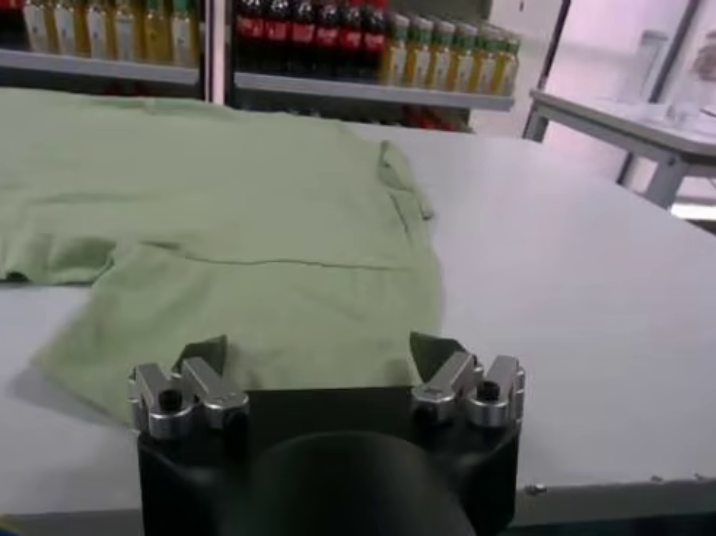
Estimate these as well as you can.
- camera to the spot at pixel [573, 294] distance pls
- ~33.3 centimetres.
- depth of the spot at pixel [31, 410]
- ~18.3 centimetres.
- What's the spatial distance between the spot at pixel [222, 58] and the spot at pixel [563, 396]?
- ~123.5 centimetres.
